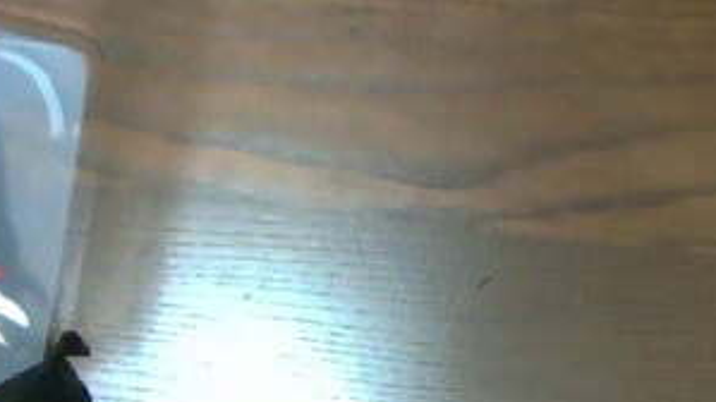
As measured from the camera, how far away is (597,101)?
0.281m

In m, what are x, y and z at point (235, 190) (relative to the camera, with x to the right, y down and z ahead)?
(-0.046, -0.005, 0.312)

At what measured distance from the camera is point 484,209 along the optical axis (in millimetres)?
296

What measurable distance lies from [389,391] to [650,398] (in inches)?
4.07

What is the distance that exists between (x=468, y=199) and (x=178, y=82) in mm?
120

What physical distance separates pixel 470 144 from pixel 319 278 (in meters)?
0.080

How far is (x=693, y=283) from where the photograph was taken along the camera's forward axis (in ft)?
0.945

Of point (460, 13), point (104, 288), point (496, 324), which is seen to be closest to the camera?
point (460, 13)

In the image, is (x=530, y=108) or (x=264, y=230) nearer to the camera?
(x=530, y=108)

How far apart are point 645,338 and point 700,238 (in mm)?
45

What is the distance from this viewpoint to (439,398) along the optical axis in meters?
0.315

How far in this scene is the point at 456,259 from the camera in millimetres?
303

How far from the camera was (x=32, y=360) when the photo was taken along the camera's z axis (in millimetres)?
340

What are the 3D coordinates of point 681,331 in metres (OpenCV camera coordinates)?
(0.126, 0.051, 0.293)

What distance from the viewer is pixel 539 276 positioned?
29.8 cm

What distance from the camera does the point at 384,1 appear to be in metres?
0.287

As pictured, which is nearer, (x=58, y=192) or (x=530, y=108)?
(x=530, y=108)

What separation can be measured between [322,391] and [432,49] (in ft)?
0.471

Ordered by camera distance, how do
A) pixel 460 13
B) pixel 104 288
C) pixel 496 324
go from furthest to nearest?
pixel 104 288
pixel 496 324
pixel 460 13

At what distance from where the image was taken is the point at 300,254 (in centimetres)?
31.3

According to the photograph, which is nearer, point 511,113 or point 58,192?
point 511,113

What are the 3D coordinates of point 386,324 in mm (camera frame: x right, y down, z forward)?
(12, 48, 313)

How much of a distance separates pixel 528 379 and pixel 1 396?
24.7cm
